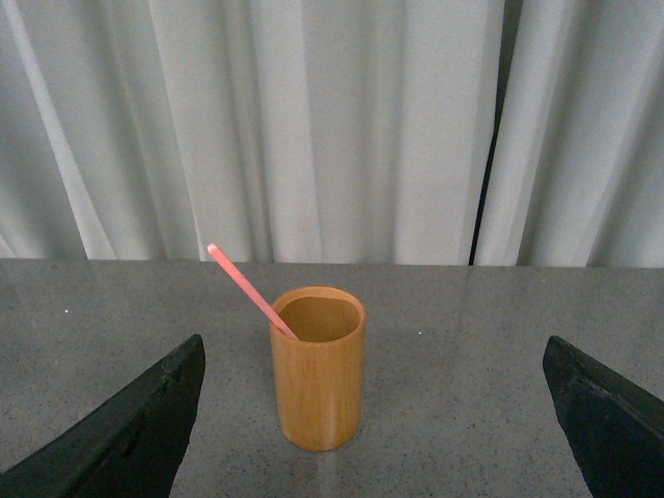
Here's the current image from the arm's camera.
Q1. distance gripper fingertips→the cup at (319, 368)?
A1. 22.9 centimeters

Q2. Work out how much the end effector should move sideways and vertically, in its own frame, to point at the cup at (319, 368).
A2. left: 1.9 centimeters, down: 16.7 centimeters

